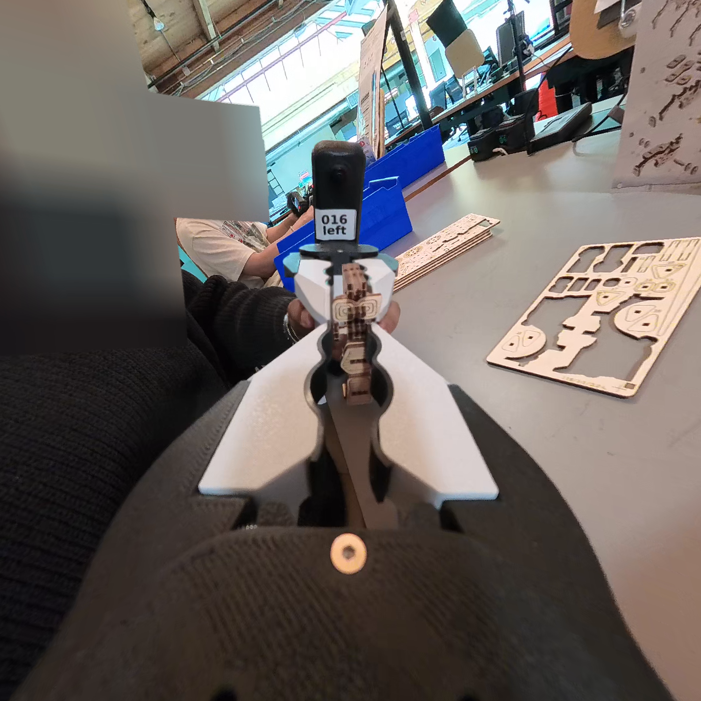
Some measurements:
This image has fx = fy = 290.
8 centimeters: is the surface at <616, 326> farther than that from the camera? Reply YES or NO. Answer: YES
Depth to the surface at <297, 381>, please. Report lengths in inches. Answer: 3.7 inches
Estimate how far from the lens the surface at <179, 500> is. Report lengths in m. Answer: 0.061 meters
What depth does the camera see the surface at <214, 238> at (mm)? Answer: 1041 millimeters
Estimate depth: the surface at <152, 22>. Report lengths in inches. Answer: 146.6 inches
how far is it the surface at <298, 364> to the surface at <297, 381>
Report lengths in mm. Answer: 10 millimeters
